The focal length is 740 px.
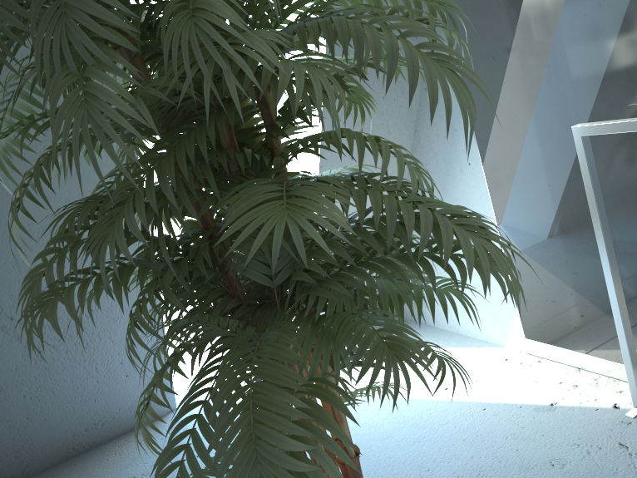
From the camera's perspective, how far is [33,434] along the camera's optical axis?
9.25 ft

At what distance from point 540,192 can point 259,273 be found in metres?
1.44

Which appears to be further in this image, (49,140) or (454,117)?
(454,117)

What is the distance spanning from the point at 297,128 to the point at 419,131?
1616mm

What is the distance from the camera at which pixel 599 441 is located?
2065 millimetres

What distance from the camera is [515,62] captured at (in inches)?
89.7

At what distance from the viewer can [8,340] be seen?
2.46 m

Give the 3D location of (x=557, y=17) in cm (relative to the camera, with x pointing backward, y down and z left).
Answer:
(-207, -63, -68)

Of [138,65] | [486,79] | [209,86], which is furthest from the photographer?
[486,79]

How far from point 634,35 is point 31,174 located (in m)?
1.50

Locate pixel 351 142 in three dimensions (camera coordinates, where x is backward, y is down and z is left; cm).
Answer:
(-115, -15, -5)

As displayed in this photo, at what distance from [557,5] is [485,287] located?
1.29m

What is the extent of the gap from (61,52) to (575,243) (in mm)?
1795

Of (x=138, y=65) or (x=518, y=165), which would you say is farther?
(x=518, y=165)

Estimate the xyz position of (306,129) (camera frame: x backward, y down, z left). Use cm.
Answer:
(-271, -41, 4)

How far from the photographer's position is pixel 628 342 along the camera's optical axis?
2097 mm

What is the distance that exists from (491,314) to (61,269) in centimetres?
203

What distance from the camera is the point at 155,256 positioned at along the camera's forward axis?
4.28ft

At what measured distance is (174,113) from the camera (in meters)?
1.18

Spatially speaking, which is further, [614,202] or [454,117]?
[454,117]

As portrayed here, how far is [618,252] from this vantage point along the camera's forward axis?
2.18 m

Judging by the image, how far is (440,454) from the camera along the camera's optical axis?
7.36 feet

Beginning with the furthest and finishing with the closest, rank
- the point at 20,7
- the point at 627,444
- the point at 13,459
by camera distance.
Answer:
the point at 13,459
the point at 627,444
the point at 20,7
